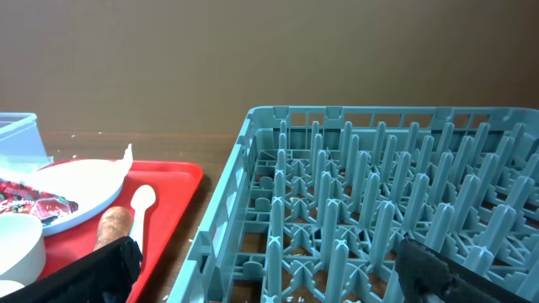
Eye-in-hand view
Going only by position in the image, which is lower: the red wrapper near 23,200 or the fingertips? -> The fingertips.
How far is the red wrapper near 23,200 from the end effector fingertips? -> Approximately 43.2 centimetres.
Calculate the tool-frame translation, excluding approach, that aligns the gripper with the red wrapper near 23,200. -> 33.4 centimetres left, then 14.4 centimetres down.
